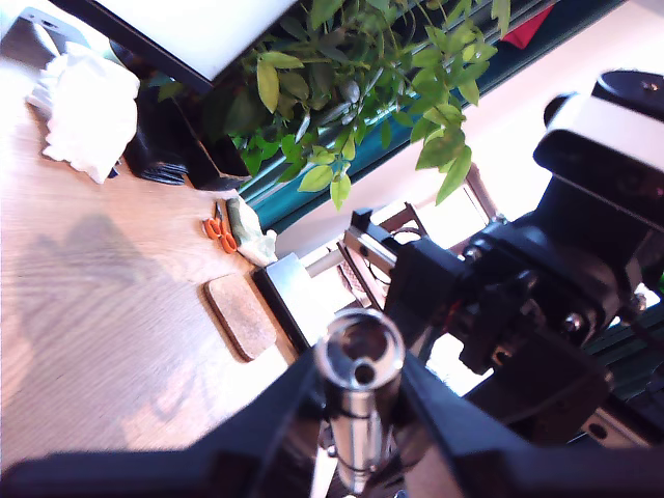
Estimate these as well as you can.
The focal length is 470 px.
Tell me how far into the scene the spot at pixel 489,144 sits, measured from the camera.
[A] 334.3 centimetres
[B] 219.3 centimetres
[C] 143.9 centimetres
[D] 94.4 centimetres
B
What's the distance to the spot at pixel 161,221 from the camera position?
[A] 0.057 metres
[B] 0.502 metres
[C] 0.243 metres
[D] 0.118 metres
B
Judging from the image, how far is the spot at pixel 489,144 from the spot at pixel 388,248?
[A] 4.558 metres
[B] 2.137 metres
B
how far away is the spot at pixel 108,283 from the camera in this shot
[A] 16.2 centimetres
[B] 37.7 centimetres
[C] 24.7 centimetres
B
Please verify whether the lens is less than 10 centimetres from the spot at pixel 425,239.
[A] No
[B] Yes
A
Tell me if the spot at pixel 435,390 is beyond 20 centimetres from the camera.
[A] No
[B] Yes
A
